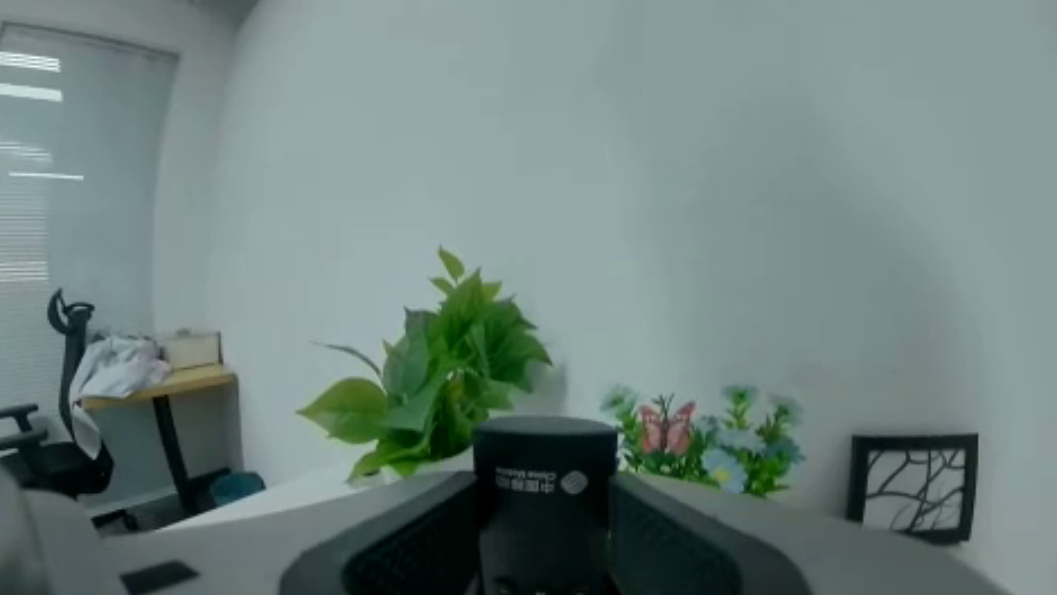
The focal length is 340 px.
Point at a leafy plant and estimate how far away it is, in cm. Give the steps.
Pixel: (445, 368)
Opposite edges: (347, 443), (508, 298)
Span in the image = sqrt((508 - 347)**2 + (443 - 298)**2) = 217 px
Actual span ~ 21.4 cm
Distance = focal length * actual span / span in the image = 340 * 21.4 / 217 = 33.5 cm
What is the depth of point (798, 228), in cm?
28.5
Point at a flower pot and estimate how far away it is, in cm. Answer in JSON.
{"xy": [715, 440], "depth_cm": 21.6}
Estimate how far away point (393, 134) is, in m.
0.533
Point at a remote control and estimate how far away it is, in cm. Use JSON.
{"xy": [546, 575], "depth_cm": 10.0}
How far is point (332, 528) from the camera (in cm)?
6.1
